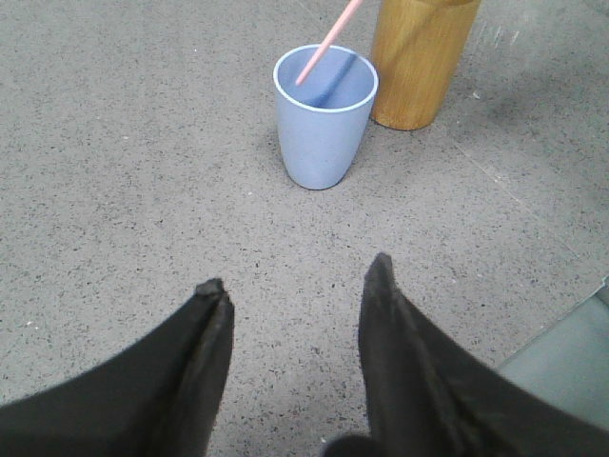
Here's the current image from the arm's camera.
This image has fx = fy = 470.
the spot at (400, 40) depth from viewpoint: 40.1 centimetres
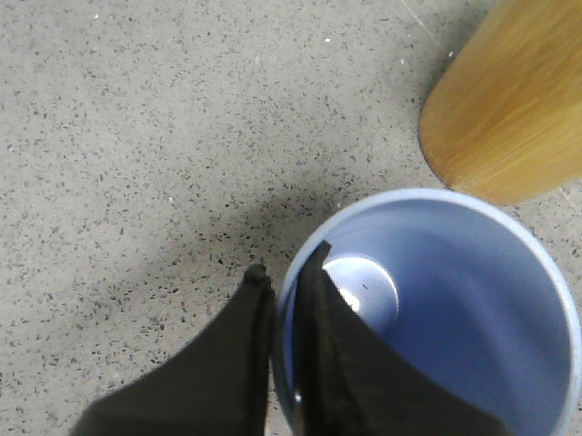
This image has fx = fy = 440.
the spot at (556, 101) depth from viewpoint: 14.8 centimetres
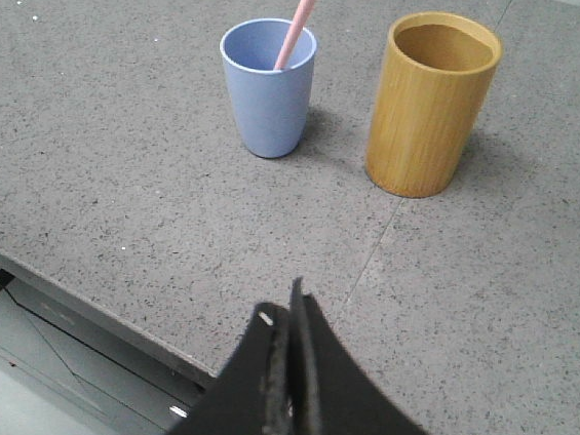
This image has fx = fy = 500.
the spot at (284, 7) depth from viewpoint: 65.2 centimetres
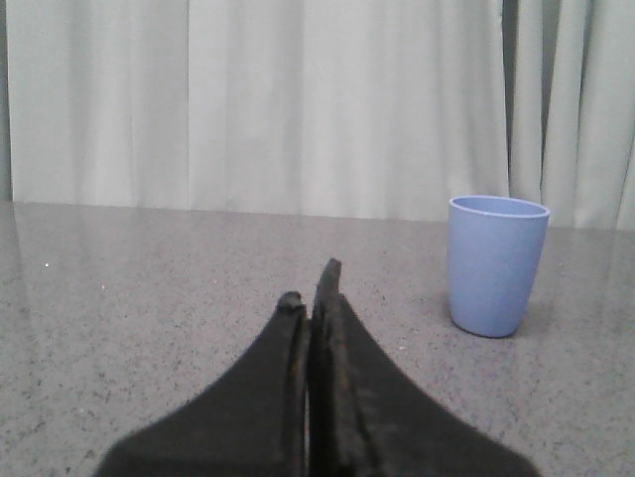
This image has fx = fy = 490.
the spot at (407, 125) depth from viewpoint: 76.4 centimetres
